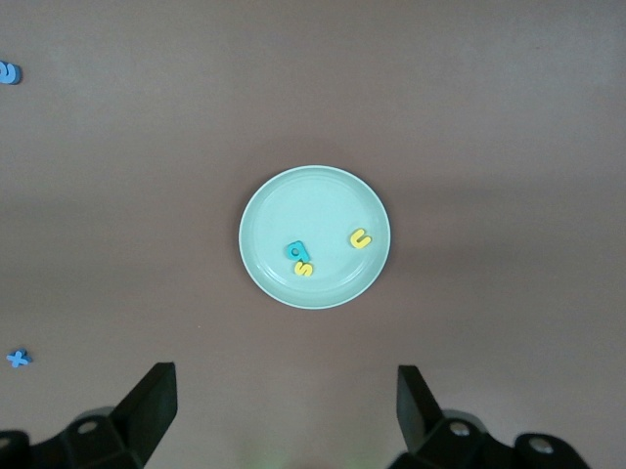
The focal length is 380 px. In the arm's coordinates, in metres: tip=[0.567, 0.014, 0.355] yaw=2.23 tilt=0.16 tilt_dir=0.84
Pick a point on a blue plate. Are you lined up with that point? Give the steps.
Blue plate: at (314, 205)
Where the gripper would land: (296, 209)
Error right in the picture: about 0.024 m
Error up in the picture: about 0.004 m
Picture right, in the arm's axes = (cos(yaw), sin(yaw)) = (cos(2.23), sin(2.23)) = (-0.612, 0.790)
Picture up, in the arm's axes = (-sin(yaw), cos(yaw)) = (-0.790, -0.612)
Move = error right * picture right + error up * picture up = 0.024 * (-0.612, 0.790) + 0.004 * (-0.790, -0.612) = (-0.018, 0.017) m
Target = tip + move = (0.567, 0.014) + (-0.018, 0.017) = (0.549, 0.031) m
Length of the move = sqrt((-0.018)^2 + 0.017^2) = 0.025 m
Lined up (within 0.02 m)? 0.025 >= 0.02, so no
